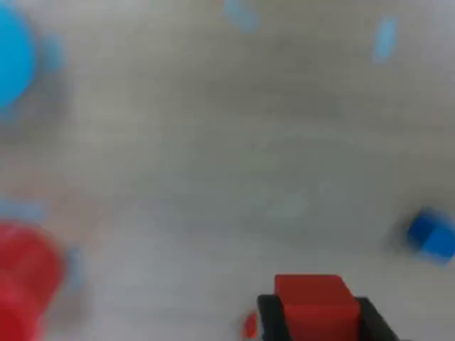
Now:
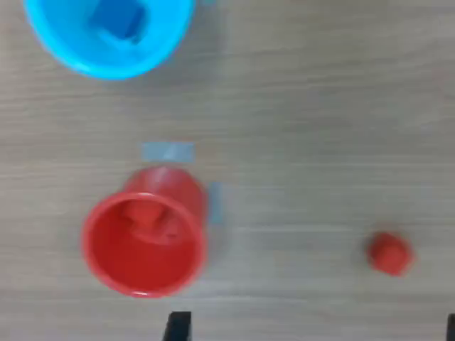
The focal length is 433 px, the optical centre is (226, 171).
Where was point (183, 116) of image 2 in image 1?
[39, 175]
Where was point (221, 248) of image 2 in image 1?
[80, 317]
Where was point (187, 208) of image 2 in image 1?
[16, 288]
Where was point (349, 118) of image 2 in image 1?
[219, 198]
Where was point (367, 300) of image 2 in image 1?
out of view
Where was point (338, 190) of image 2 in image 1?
[207, 268]
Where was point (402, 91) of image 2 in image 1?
[273, 178]
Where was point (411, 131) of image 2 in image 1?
[282, 218]
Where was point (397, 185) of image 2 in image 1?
[267, 270]
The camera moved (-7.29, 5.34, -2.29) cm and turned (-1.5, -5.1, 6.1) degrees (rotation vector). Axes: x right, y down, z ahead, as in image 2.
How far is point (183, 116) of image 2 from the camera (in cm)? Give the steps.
Same point in image 1: (39, 175)
Lens distortion: small
Without the rotation = (39, 175) rotated by (1.5, 5.1, -6.1) degrees = (84, 181)
Parallax in x = 84 - 183 = -99 px
Pixels from centre = 84 - 226 = -142 px
Depth = (focal length · move right - pixels from centre · move ahead) / parallax = (433 · (-7.29) - (-142) · (-2.29)) / (-99) = (-3156.57 - 325.18) / (-99) = -3481.75 / (-99) = 35.2 cm
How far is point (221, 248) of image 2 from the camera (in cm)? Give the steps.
Same point in image 1: (80, 317)
Lens distortion: small
Without the rotation = (80, 317) rotated by (1.5, 5.1, -6.1) degrees = (138, 313)
Parallax in x = 138 - 221 = -83 px
Pixels from centre = 138 - 226 = -88 px
Depth = (focal length · move right - pixels from centre · move ahead) / parallax = (433 · (-7.29) - (-88) · (-2.29)) / (-83) = (-3156.57 - 201.52) / (-83) = -3358.09 / (-83) = 40.5 cm
